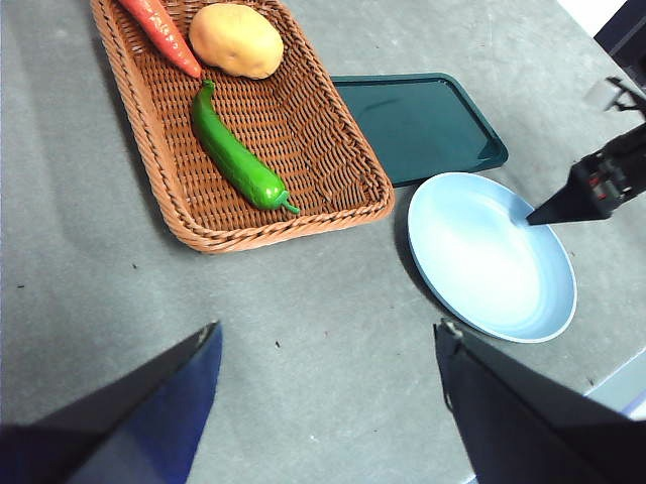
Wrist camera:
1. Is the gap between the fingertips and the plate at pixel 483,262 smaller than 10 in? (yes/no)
No
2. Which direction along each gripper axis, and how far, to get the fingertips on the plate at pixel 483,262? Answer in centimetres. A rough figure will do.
right by 16, down by 12, forward by 34
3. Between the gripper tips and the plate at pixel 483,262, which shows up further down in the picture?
The gripper tips
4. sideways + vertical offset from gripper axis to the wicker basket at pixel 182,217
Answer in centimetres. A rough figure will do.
left by 10, down by 2
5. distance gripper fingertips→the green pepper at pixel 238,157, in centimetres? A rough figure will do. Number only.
28
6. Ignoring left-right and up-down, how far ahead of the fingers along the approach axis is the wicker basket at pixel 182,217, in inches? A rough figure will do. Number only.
7
